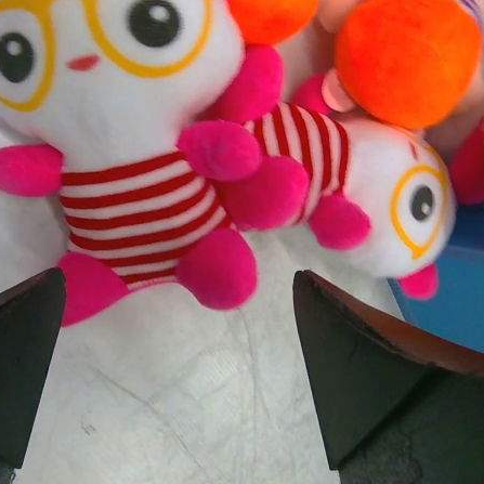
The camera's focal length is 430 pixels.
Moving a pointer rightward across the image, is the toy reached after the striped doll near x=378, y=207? No
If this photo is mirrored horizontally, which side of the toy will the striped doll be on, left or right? Left
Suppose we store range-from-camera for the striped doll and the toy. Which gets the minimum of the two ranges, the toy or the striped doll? The toy
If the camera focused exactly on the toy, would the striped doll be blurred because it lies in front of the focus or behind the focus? Behind the focus
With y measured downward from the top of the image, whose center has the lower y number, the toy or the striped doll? The toy
